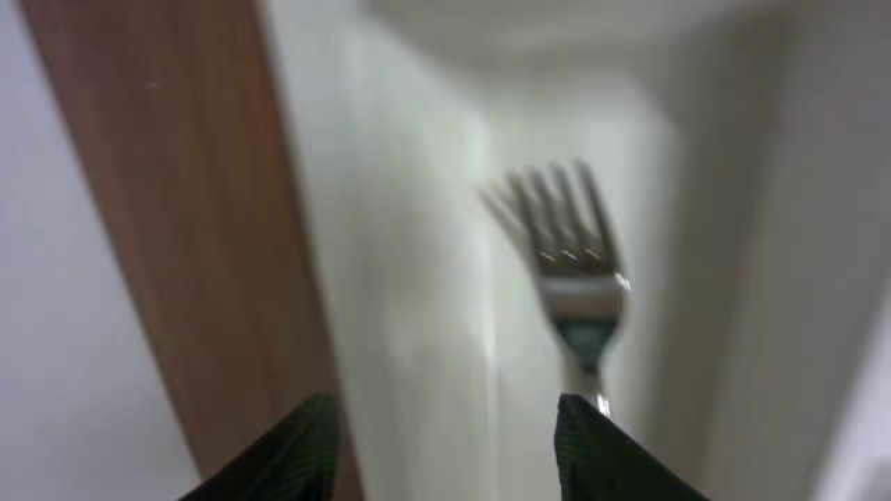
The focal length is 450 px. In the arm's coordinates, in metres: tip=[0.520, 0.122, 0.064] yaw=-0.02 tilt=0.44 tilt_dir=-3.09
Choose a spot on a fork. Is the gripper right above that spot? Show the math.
Fork: pixel (582, 283)
Where the gripper would land: (527, 274)
Gap right in the picture ≈ 0.018 m
Gap up in the picture ≈ 0.001 m
Picture right, in the arm's axes = (cos(yaw), sin(yaw)) = (cos(-0.02), sin(-0.02)) = (1.000, -0.020)
Picture up, in the arm's axes = (-sin(yaw), cos(yaw)) = (0.020, 1.000)
Move = gap right × picture right + gap up × picture up = 0.018 × (1.000, -0.020) + 0.001 × (0.020, 1.000) = (0.018, 0.001) m
Target = tip + move = (0.520, 0.122) + (0.018, 0.001) = (0.538, 0.123) m
Distance to move = √(0.018² + 0.001²) = 0.018 m
Lined up (within 0.02 m)? 0.018 < 0.02, so yes
